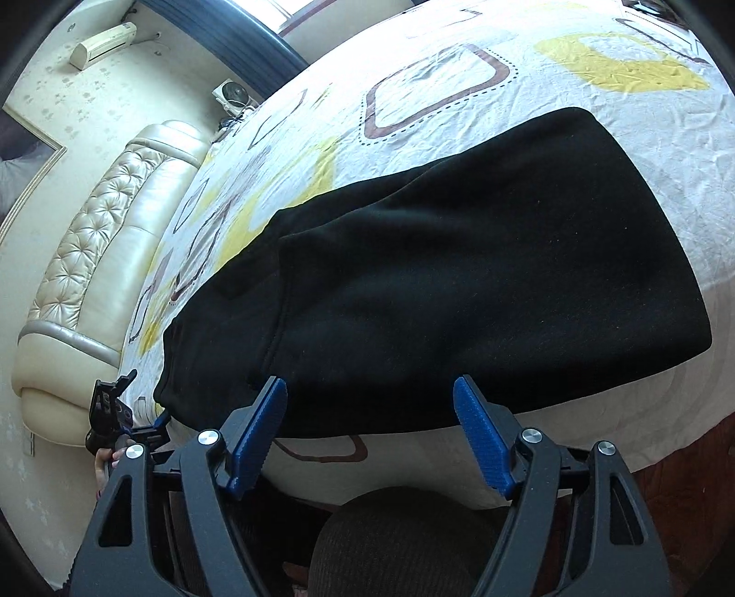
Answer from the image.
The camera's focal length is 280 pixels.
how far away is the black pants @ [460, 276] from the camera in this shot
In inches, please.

The camera is 5.5 inches from the black pants @ [460, 276].

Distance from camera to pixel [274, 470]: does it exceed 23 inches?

no

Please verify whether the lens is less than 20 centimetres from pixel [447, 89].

no

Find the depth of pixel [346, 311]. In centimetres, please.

Depth: 17.8 centimetres.

